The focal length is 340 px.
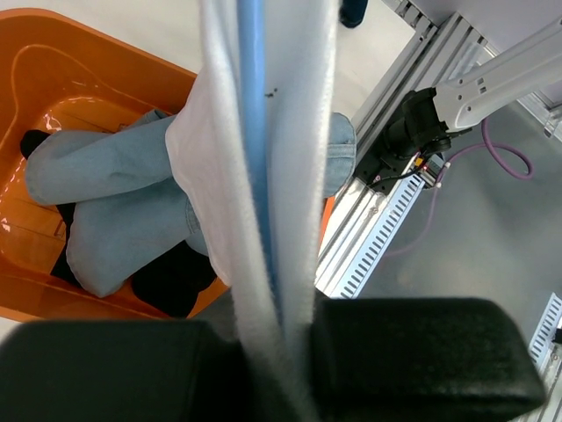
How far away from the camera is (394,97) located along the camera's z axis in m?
0.62

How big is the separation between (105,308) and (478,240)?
60.8 cm

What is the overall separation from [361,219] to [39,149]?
44.5 cm

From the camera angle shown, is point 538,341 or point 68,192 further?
point 538,341

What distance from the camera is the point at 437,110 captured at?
1.455ft

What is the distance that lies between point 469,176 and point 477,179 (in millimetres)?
19

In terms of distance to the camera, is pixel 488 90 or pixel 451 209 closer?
pixel 488 90

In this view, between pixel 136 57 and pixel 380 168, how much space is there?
0.39 meters

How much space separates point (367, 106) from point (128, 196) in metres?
0.42

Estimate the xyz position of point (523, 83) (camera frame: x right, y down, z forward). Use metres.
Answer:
(0.250, -0.136, 0.351)

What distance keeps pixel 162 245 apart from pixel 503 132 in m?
0.67

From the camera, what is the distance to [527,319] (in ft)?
2.05

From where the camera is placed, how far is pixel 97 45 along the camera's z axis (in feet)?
1.14

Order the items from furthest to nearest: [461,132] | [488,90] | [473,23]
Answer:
1. [473,23]
2. [461,132]
3. [488,90]

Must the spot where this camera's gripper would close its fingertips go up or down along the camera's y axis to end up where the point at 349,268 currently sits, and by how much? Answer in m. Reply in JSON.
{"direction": "down", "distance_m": 0.068}

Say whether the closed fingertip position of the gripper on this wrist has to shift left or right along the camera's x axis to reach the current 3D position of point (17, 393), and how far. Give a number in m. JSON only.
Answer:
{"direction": "left", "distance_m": 0.021}

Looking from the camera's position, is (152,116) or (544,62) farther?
(152,116)

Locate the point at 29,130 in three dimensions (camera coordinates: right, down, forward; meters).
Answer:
(-0.319, -0.105, 0.427)

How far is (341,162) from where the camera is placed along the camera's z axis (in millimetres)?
307

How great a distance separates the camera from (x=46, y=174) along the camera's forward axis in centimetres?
34.5

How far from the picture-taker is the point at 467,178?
63.1cm

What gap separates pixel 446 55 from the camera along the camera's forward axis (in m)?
0.65

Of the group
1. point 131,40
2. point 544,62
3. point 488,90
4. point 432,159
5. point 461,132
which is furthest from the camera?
point 432,159

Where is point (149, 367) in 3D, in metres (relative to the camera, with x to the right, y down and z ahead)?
(-0.012, 0.014, 0.031)

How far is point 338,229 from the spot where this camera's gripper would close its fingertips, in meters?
0.41

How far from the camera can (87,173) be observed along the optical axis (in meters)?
0.34

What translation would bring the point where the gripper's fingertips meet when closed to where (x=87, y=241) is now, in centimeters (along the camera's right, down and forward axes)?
(-21.1, 1.0, 22.1)
